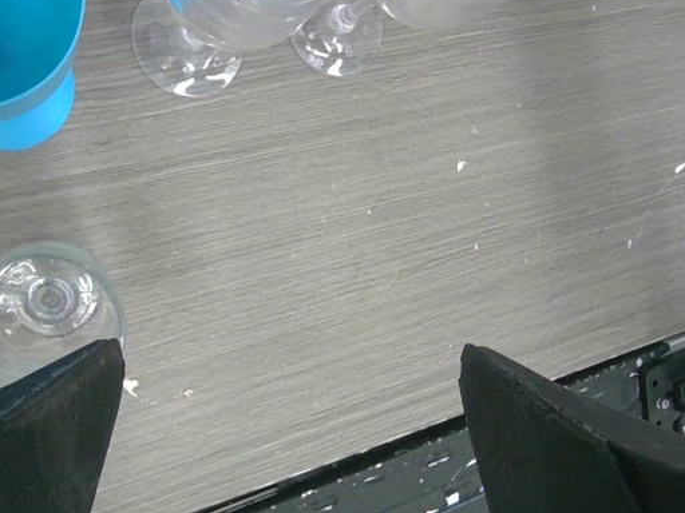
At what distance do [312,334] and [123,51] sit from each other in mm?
215

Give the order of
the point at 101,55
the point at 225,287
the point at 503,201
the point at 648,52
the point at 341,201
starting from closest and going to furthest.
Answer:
the point at 101,55
the point at 225,287
the point at 341,201
the point at 503,201
the point at 648,52

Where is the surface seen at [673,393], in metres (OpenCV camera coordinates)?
(0.301, 0.126, 0.543)

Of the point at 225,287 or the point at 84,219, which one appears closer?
the point at 84,219

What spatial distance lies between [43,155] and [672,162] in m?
0.501

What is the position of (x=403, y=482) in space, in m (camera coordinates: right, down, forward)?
(0.046, 0.174, 0.440)

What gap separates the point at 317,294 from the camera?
399 mm

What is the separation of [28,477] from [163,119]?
28.7 cm

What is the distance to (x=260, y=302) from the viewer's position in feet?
1.254

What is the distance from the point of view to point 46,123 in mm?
316

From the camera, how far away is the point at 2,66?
262 mm

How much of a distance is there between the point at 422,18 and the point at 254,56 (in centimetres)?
12.8

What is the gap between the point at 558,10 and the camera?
18.15 inches

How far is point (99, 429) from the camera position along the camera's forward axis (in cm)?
12.7

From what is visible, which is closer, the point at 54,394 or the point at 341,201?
the point at 54,394

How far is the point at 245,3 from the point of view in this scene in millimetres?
197

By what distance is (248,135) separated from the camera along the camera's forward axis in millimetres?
369
